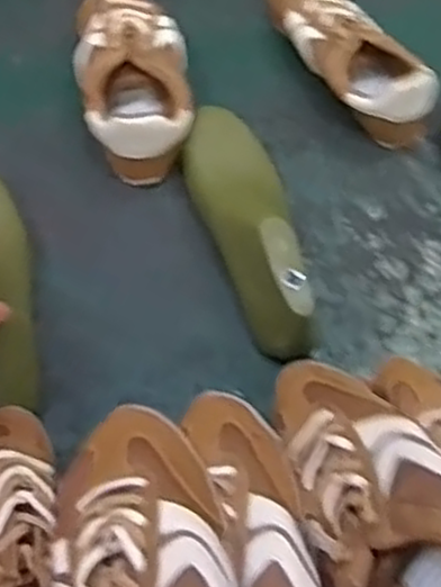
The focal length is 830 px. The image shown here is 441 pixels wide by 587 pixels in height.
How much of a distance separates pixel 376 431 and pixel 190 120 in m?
0.362

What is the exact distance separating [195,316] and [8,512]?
0.269 metres

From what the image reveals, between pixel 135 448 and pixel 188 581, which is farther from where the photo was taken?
pixel 135 448

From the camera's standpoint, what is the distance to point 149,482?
1.630 ft

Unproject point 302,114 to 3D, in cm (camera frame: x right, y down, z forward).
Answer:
(8.4, -18.5, 84.5)

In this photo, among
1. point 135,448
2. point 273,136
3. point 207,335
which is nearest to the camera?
point 135,448

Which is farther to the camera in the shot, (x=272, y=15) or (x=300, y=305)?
(x=272, y=15)

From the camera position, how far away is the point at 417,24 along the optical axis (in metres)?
0.941

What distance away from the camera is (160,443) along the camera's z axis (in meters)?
0.525

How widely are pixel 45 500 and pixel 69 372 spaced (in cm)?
16.8

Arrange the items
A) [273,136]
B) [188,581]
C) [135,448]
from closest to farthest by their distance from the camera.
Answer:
1. [188,581]
2. [135,448]
3. [273,136]

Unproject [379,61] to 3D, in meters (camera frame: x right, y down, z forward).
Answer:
(0.162, -0.237, 0.831)

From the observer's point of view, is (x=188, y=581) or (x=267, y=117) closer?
(x=188, y=581)

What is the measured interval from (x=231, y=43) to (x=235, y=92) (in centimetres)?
7.0

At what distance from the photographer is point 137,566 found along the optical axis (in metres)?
0.460

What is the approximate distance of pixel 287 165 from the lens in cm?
81.5

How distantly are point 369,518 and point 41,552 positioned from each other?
19.3 cm

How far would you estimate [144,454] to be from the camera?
515mm

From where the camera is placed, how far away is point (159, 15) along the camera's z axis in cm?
81.7

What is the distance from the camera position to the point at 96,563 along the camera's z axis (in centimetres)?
46.2

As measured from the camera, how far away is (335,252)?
769 mm

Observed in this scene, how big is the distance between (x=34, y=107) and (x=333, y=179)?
0.308 meters

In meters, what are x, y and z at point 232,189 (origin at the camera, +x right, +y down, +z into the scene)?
(0.011, -0.099, 0.776)
